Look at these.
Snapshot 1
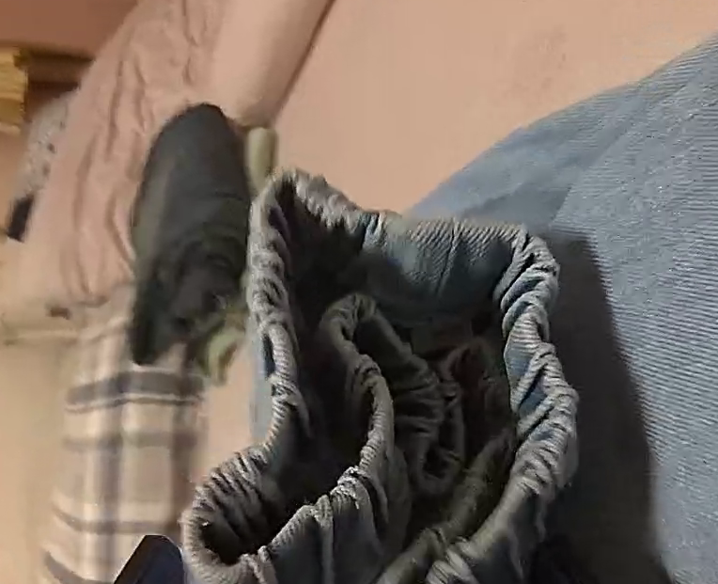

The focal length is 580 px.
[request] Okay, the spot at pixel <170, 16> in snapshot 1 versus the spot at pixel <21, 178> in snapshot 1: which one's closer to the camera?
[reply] spot at pixel <170, 16> in snapshot 1
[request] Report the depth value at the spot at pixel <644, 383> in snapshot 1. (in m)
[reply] 0.102
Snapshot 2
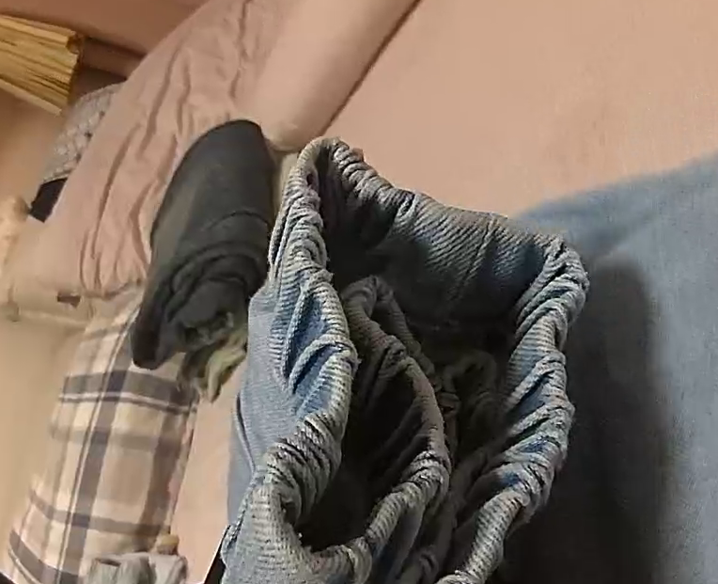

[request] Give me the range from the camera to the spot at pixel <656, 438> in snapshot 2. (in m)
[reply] 0.101
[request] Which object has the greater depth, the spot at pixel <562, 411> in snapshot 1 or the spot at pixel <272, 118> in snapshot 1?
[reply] spot at pixel <272, 118> in snapshot 1
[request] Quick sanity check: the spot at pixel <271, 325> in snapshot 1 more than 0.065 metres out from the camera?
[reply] Yes.
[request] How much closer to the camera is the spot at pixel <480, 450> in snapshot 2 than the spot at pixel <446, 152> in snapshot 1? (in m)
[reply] 0.122
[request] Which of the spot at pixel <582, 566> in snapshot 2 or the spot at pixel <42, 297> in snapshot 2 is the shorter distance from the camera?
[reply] spot at pixel <582, 566> in snapshot 2
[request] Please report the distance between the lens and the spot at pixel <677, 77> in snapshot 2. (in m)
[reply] 0.141
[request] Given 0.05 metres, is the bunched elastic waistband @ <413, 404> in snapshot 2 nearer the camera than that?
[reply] No.
